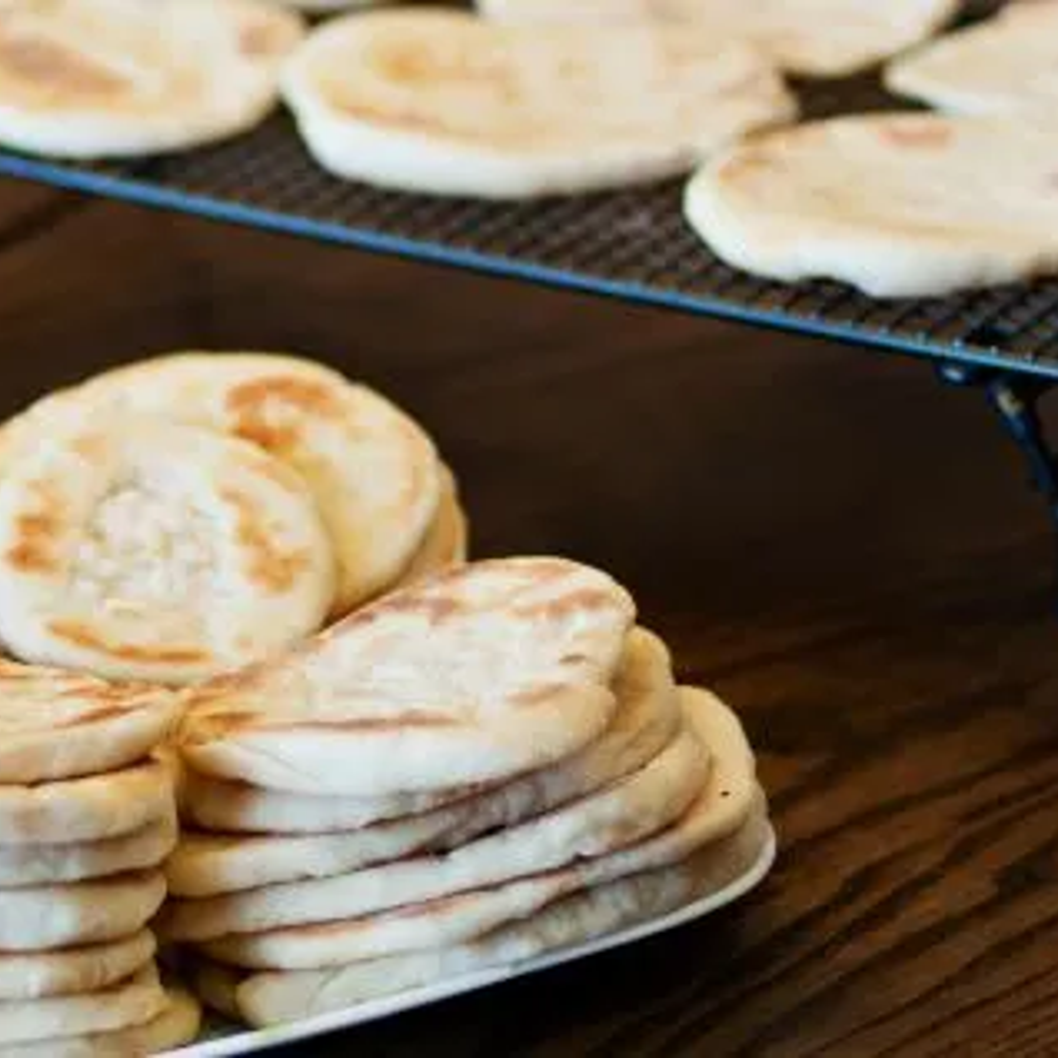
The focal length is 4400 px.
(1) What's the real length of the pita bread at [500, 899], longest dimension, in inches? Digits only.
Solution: 4
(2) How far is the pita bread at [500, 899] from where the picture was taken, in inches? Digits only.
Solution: 33
